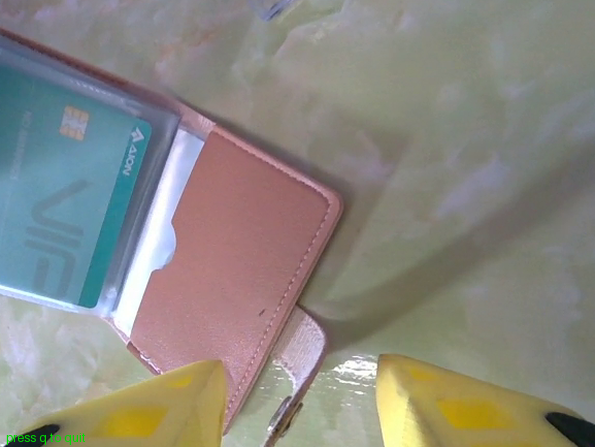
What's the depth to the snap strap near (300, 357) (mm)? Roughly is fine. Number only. 140
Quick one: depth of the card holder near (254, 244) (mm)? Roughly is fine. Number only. 147
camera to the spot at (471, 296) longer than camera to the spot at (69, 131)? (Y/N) N
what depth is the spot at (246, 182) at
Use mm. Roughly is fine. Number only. 144
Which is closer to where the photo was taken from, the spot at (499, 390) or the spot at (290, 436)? spot at (499, 390)
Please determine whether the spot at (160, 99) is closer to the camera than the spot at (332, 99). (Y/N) N
